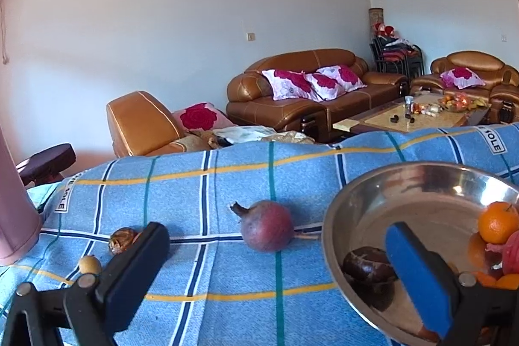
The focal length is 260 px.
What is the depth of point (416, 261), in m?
0.079
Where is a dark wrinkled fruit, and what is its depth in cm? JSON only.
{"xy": [367, 265], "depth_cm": 16.0}
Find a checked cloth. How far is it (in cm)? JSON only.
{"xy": [215, 324], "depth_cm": 16.2}
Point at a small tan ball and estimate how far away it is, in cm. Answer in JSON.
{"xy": [89, 263], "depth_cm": 20.2}
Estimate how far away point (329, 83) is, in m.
2.560
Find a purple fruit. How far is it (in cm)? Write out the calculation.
Position in the image: (267, 231)
Endpoints: (240, 228), (293, 224)
Apparent span = sqrt((293 - 240)**2 + (228 - 224)**2) = 53 px
True span ~ 4.8 cm
Depth = focal length * true span / apparent span = 260 * 4.8 / 53 = 23.5 cm
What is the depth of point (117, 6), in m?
1.763
